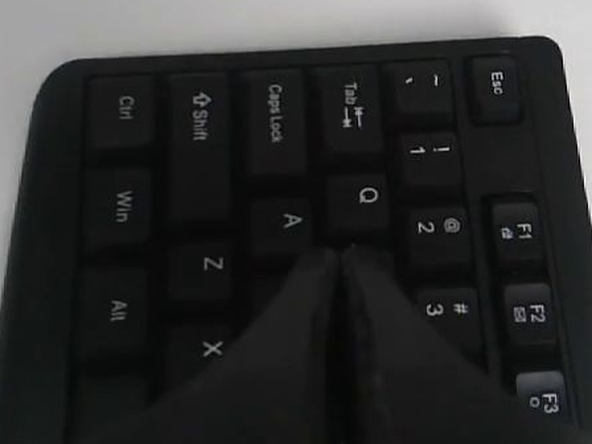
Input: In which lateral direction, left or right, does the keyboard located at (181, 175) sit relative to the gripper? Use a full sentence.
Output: With respect to the fingers, the keyboard is located on the left.
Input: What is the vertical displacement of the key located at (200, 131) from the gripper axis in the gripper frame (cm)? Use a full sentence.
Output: The TCP, moving up or down in the tool frame to center on the key located at (200, 131), needs to go 2.0 centimetres up.
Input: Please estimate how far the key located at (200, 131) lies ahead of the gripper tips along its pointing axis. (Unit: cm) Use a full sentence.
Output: The axial distance from the jaws to the key located at (200, 131) is 5.2 centimetres.
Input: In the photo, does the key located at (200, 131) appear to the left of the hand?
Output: Yes.
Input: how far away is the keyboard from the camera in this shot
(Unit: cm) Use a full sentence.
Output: From the viewpoint of this photo, the keyboard is 15.8 centimetres away.
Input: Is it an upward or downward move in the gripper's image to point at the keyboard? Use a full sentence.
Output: To point straight at the keyboard, the robot's hand shifts in its camera picture up.
